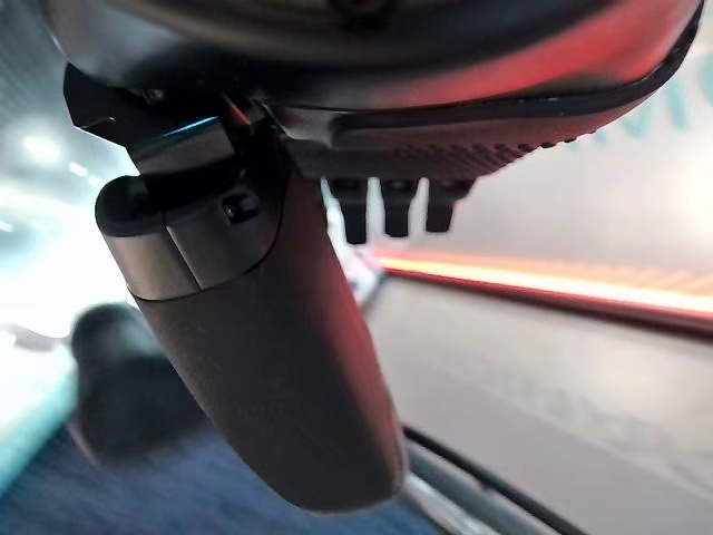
In camera coordinates, pixel (x=70, y=454) has a depth of 19 centimetres.
Pixel (x=70, y=454) lies at a distance from pixel (x=465, y=295) of about 104 centimetres.
The actual distance between pixel (x=538, y=108) and pixel (x=652, y=501) is close to 74 centimetres.
